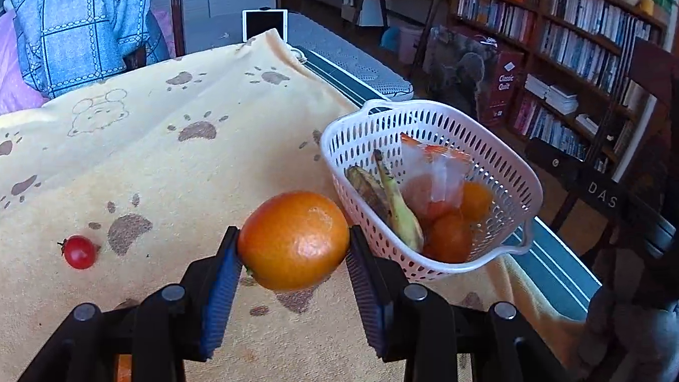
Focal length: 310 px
[request] Would an on-camera flash light the small red tomato seen at column 77, row 250 less strongly than the orange seen at column 295, row 239?
[reply] yes
[request] If a robot told to pick up whichever of the orange seen at column 295, row 239 or the small red tomato seen at column 77, row 250 is on the left grabbed the wrong one, which did it grab?
[reply] the orange
[request] If the true camera distance of the small red tomato seen at column 77, row 250 were mistakenly recorded as the distance of the orange seen at column 295, row 239, would the recorded value for the orange seen at column 295, row 239 be too high or too low?
[reply] too high
[request] To push the orange seen at column 295, row 239 closer to the small red tomato seen at column 77, row 250, which way in the camera image should the gripper shove it, right or left?
[reply] left
